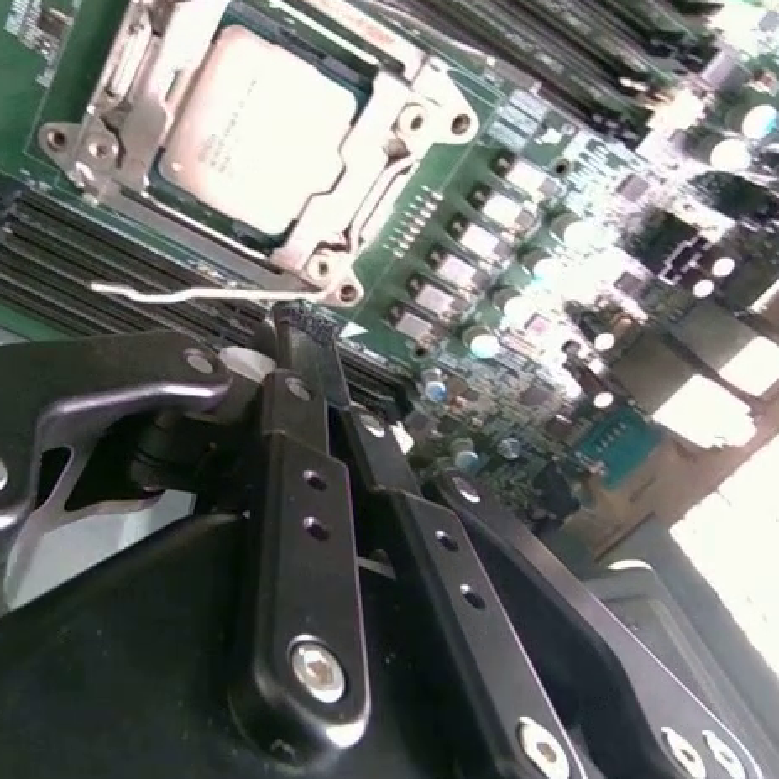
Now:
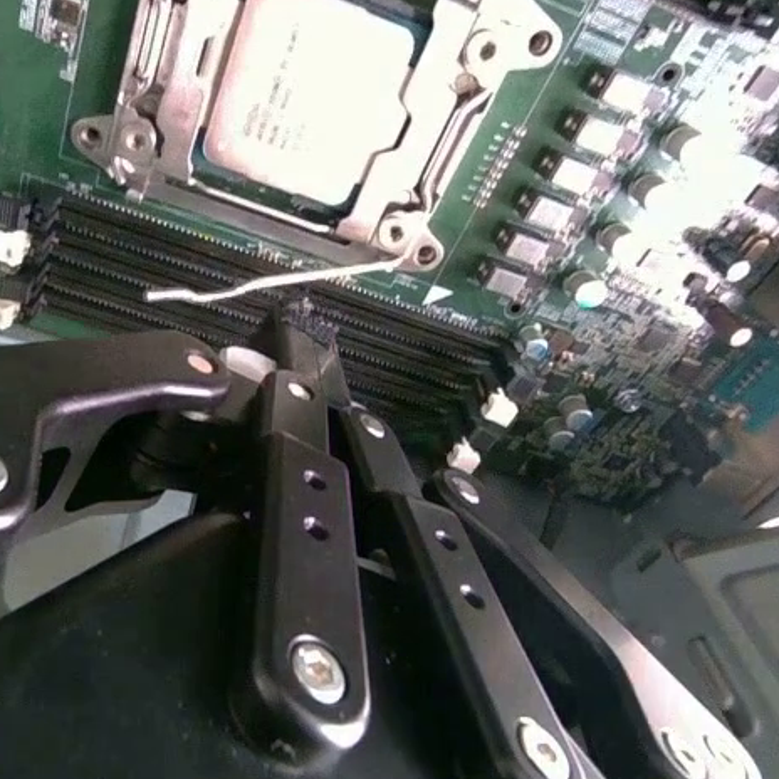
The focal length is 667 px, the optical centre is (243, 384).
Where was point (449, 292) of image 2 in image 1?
[364, 330]
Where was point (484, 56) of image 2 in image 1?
[413, 126]
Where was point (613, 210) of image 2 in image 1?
[509, 276]
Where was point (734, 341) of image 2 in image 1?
[597, 403]
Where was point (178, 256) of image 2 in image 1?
[122, 261]
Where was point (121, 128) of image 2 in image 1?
[87, 136]
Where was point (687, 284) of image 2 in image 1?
[565, 349]
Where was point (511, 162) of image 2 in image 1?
[428, 221]
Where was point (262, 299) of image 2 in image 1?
[192, 312]
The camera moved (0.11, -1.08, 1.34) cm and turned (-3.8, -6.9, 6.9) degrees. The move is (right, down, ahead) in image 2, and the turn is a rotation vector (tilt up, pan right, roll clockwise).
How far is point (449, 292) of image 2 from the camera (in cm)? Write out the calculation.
In image 1: (364, 330)
Lens distortion: small
Without the rotation = (364, 330) rotated by (3.8, 6.9, -6.9) degrees = (440, 263)
Disparity in y = 263 - 292 = -29 px
Pixels from centre = 263 - 384 = -121 px
Depth = (focal length * move down - pixels from centre * move ahead) / disparity = (667 * (-1.08) - (-121) * 1.34) / (-29) = (-720.36 - (-162.14)) / (-29) = -558.22 / (-29) = 19.2 cm
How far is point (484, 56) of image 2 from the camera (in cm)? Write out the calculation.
In image 1: (413, 126)
Lens distortion: small
Without the rotation = (413, 126) rotated by (3.8, 6.9, -6.9) degrees = (470, 38)
Disparity in y = 38 - 56 = -18 px
Pixels from centre = 38 - 384 = -346 px
Depth = (focal length * move down - pixels from centre * move ahead) / disparity = (667 * (-1.08) - (-346) * 1.34) / (-18) = (-720.36 - (-463.64)) / (-18) = -256.72 / (-18) = 14.3 cm
